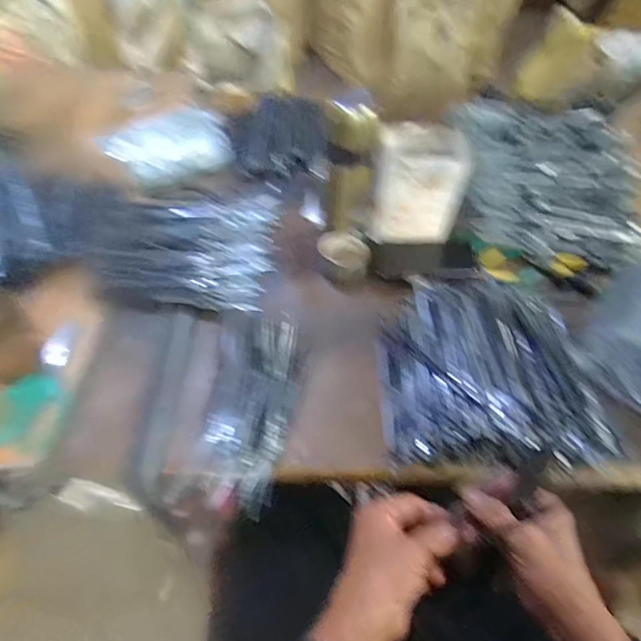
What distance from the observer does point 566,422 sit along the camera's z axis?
1.514ft

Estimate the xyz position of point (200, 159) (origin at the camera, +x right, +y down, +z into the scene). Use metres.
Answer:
(-0.220, -0.296, 0.758)

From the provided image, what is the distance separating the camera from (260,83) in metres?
1.249

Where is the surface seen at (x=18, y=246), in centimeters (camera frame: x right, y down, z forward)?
(-43.4, -10.7, 59.2)

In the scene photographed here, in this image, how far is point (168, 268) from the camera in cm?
59.3

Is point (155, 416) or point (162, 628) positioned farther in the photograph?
point (162, 628)

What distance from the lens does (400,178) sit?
1.869ft

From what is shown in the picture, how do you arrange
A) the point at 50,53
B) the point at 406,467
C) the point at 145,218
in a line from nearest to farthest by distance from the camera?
the point at 406,467
the point at 145,218
the point at 50,53

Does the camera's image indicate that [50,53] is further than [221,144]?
Yes

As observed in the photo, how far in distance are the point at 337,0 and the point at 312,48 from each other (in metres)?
0.358

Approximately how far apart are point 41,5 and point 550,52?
162.8 centimetres

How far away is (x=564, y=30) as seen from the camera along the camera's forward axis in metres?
1.356

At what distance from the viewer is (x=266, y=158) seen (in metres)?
0.751

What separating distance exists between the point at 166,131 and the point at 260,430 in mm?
637

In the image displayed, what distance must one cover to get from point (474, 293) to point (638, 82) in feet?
4.549

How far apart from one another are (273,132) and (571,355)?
0.627 metres

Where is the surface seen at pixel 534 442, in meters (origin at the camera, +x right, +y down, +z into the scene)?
(0.231, 0.132, 0.445)

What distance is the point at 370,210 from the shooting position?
60.7cm

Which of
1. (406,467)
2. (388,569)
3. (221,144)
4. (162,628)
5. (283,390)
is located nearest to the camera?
(388,569)

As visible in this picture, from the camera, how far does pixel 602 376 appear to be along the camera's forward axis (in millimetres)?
518

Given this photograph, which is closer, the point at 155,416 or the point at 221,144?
the point at 155,416

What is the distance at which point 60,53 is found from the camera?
4.001 feet

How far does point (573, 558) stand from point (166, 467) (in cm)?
39.5
